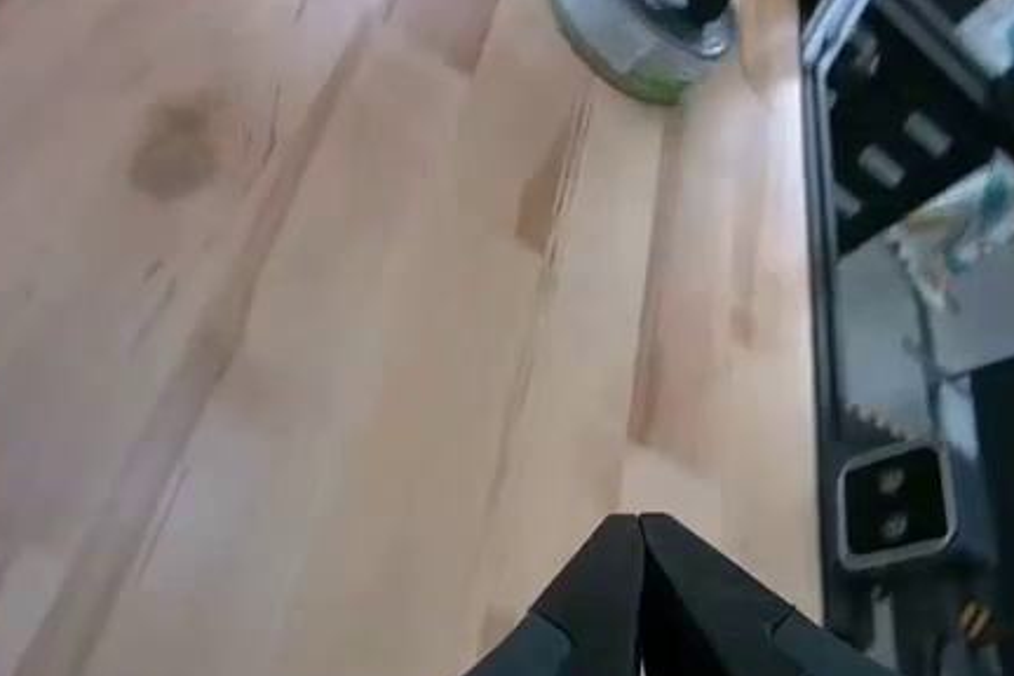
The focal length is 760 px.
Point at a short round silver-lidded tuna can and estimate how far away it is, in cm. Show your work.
Pixel: (634, 38)
Endpoints: (562, 28), (716, 60)
Apparent span = √((716 − 562)² + (60 − 28)²) = 157 px
True span ≈ 7.2 cm
Depth = focal length × true span / apparent span = 760 × 7.2 / 157 = 34.9 cm
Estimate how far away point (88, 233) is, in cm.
18.3
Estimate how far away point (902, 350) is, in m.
2.242
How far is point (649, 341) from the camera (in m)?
0.283
